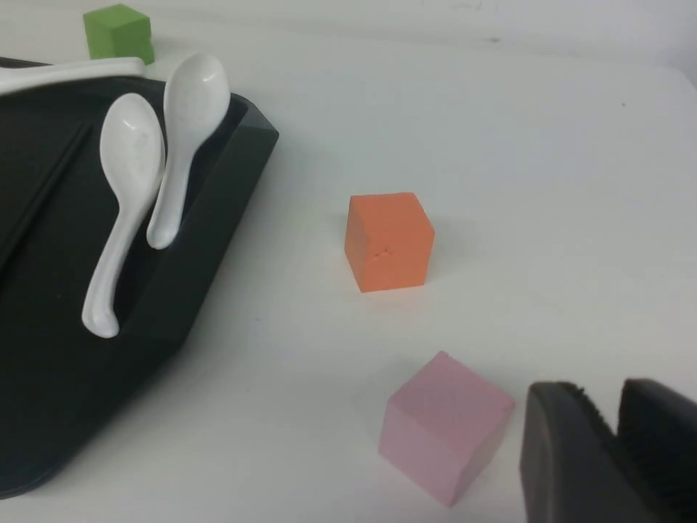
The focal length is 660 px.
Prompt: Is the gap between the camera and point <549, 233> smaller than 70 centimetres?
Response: Yes

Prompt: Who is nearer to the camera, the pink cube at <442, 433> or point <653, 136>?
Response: Going with the pink cube at <442, 433>.

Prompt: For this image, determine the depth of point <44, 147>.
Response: It's about 36.7 centimetres away.

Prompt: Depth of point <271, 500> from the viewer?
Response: Roughly 23.1 centimetres.

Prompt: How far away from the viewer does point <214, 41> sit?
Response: 53.0 centimetres from the camera.

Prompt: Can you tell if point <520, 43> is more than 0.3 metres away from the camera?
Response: Yes

